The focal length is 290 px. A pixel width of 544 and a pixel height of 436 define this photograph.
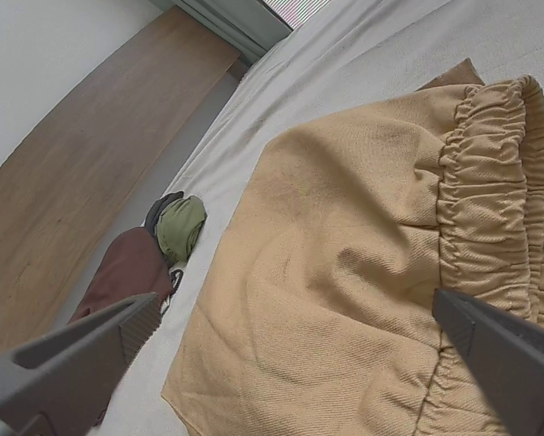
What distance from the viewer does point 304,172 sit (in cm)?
19.5

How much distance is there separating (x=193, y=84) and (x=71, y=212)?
2.160ft

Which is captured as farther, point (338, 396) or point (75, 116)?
point (75, 116)

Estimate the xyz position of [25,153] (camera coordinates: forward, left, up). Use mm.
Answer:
(753, 777, 156)

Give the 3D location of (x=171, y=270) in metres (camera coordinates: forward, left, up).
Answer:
(0.467, 0.159, -0.087)

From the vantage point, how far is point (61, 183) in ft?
2.649

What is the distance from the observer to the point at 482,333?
0.219ft

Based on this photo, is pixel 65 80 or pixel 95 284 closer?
pixel 95 284

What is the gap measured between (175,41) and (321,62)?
92.8 cm

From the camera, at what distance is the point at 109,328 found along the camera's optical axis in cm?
7.2

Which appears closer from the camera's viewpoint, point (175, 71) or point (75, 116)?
point (75, 116)

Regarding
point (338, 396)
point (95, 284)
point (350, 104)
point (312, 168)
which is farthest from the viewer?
point (95, 284)

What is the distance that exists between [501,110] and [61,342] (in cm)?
14.0

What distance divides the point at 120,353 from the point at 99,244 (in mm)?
916

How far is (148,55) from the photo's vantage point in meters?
0.992

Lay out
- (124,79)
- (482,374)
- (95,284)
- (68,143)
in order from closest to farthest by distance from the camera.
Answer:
(482,374) → (95,284) → (68,143) → (124,79)

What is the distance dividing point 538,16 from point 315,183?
0.199 meters

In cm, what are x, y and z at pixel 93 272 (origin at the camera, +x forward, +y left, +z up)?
(83.5, 54.0, -18.5)

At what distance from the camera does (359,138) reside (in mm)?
142

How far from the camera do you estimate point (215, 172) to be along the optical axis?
576 millimetres

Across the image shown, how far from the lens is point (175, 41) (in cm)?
105.4

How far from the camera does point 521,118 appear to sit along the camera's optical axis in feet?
0.234

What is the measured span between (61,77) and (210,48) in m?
0.628
